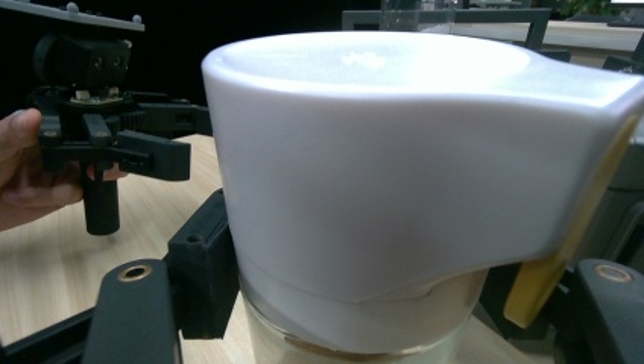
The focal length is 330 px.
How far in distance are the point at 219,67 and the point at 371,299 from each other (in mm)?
49

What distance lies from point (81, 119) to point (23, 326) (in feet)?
0.470

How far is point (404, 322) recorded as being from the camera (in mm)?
66

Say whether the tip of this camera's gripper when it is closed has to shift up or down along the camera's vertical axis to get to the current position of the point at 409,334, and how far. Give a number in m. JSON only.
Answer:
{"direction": "down", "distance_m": 0.025}

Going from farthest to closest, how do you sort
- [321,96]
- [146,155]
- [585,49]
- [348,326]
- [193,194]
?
1. [585,49]
2. [193,194]
3. [146,155]
4. [348,326]
5. [321,96]

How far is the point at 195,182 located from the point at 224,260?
1.139 ft

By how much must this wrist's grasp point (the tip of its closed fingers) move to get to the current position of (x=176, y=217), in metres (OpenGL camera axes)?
(-0.155, -0.030, -0.222)

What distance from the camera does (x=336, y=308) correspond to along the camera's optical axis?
2.53 inches

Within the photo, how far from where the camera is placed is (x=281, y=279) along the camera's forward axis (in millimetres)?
66

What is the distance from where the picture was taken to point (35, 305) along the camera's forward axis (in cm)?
23.2

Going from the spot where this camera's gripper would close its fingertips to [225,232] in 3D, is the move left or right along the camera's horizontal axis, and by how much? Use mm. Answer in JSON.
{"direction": "left", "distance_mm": 32}

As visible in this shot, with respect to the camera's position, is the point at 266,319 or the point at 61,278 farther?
the point at 61,278

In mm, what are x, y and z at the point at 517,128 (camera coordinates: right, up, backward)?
(27, 8, -46)

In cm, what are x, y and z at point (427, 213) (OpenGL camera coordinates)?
(1.7, -0.5, -5.3)

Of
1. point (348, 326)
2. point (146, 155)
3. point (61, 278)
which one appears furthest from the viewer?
point (61, 278)

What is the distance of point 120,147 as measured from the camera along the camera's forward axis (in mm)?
186

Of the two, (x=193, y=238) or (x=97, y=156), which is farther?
(x=97, y=156)

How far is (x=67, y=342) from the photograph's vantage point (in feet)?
0.210

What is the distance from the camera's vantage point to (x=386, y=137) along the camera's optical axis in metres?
0.045

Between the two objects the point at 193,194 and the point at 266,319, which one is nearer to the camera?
the point at 266,319

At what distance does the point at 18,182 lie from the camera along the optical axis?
22.0 cm

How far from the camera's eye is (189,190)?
38.4 cm

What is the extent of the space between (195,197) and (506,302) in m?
0.348

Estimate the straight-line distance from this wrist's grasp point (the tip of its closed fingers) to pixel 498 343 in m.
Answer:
0.175

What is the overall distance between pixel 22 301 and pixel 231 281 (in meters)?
0.250

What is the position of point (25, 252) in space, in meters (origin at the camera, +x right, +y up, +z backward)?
(-0.252, -0.060, -0.279)

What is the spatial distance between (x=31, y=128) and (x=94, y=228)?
94 millimetres
